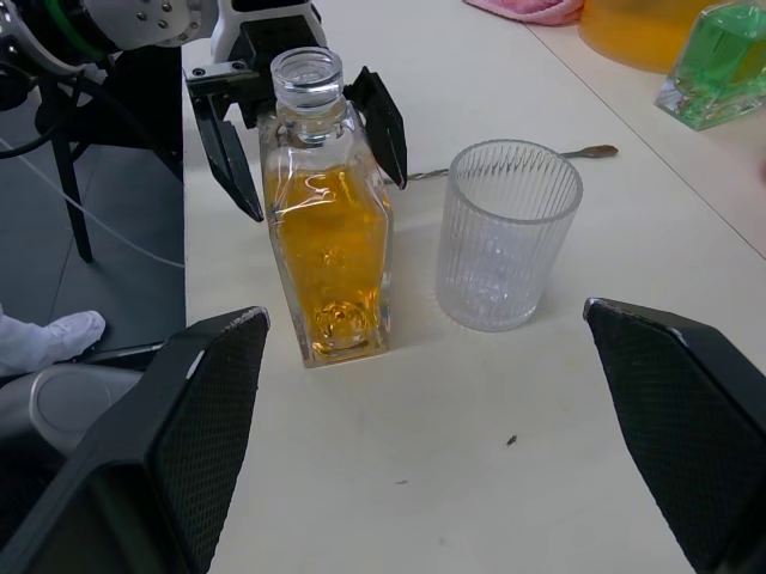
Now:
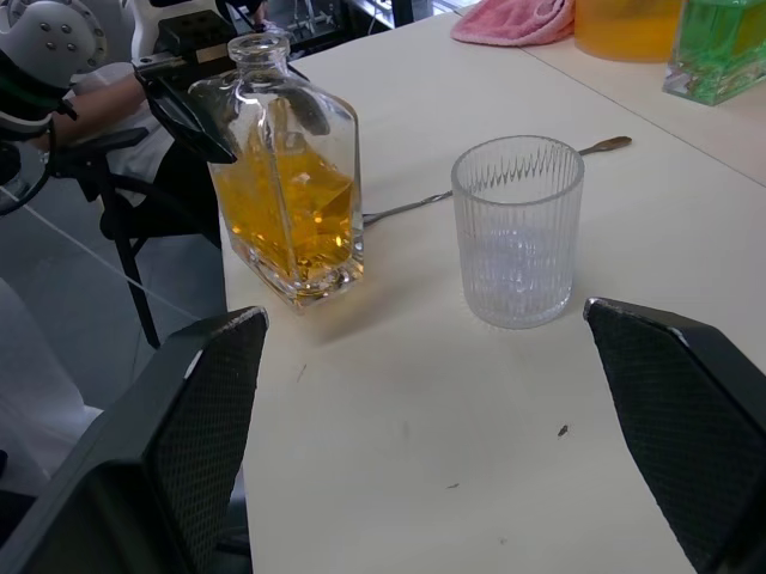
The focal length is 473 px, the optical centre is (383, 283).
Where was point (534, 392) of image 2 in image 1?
[489, 398]
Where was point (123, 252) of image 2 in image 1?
[62, 160]
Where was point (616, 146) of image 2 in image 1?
[603, 155]
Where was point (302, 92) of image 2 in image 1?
moved
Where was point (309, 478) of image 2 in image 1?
[256, 458]
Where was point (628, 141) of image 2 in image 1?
[615, 152]
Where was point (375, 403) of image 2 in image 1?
[332, 387]
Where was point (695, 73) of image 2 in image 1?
[688, 93]
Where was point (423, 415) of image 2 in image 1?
[379, 407]
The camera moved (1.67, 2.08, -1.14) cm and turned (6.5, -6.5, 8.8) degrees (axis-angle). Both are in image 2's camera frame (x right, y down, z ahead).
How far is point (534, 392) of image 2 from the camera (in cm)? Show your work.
Match in image 1: (489, 398)
Lens distortion: small
Corrected for the turn = (489, 398) rotated by (-6.5, 6.5, -8.8) degrees = (574, 438)
Shift in y = 438 - 392 = 46 px
Pixels from centre = 438 - 283 = 155 px
Depth = (focal length · move down - pixels from centre · move ahead) / shift = (473 · 2.08 - 155 · (-1.14)) / 46 = (983.84 - (-176.7)) / 46 = 1160.54 / 46 = 25.2 cm
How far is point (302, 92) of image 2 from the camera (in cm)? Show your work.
Match in image 1: it moved, so can't triangulate
Estimated depth ≈ 24.0 cm
